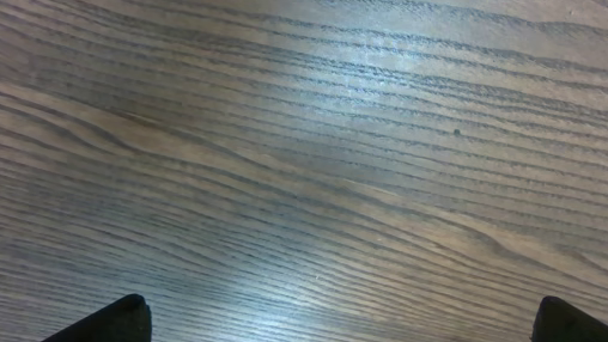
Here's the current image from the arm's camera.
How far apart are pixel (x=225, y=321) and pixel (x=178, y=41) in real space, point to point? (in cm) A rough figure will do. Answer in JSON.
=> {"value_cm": 14}
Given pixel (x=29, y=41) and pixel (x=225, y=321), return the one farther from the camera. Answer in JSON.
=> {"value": "pixel (x=225, y=321)"}
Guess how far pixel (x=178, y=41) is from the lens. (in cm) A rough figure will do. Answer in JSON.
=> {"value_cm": 17}
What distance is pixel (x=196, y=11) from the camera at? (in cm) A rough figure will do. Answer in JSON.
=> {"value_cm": 17}
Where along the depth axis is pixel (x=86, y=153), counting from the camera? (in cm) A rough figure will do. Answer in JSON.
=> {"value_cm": 18}
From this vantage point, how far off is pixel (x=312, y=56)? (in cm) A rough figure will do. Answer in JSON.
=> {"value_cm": 18}
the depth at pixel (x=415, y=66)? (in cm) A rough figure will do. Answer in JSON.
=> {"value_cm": 18}
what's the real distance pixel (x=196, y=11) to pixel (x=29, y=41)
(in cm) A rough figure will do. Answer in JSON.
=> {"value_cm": 7}
